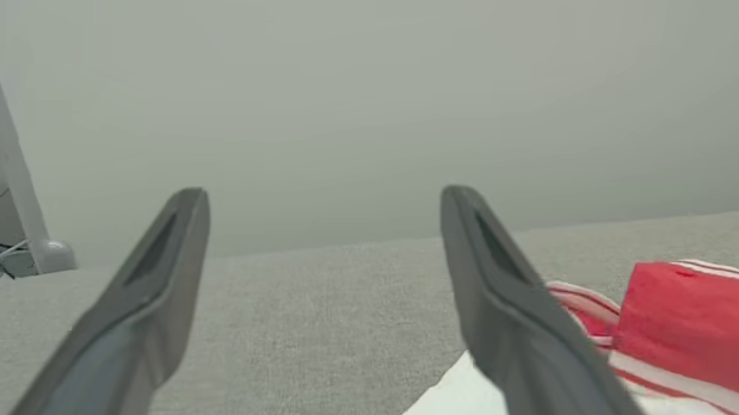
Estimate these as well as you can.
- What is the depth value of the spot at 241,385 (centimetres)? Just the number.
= 31.9
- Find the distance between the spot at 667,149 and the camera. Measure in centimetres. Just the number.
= 71.1
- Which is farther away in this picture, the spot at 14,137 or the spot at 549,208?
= spot at 549,208
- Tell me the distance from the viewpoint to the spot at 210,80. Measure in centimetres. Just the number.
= 60.2
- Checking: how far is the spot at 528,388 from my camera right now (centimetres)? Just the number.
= 7.5
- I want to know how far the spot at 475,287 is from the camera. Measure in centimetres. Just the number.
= 8.8
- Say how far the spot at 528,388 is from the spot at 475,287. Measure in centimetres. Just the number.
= 1.7
